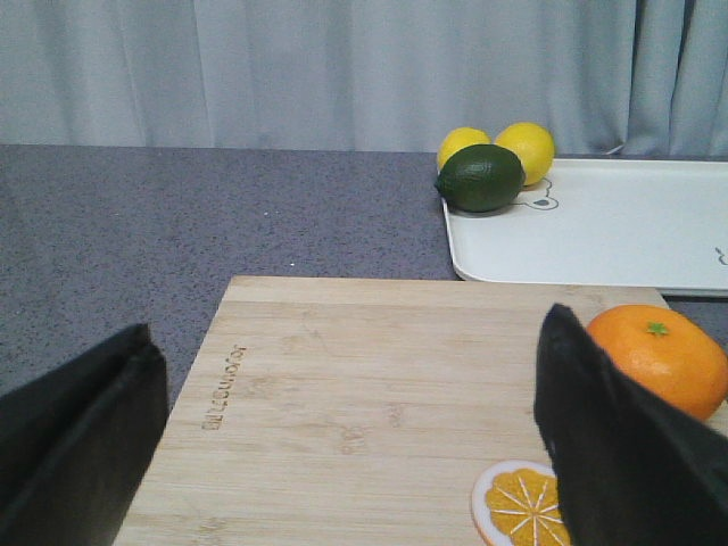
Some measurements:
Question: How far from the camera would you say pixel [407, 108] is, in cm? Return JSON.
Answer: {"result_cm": 70.3}

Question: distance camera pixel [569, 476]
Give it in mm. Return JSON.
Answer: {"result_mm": 92}

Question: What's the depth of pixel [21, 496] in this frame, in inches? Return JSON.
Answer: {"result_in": 2.5}

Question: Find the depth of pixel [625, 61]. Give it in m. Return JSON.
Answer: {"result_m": 0.647}

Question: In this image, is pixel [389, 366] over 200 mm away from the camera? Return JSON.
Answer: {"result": true}

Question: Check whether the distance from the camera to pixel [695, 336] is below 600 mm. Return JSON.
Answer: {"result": true}

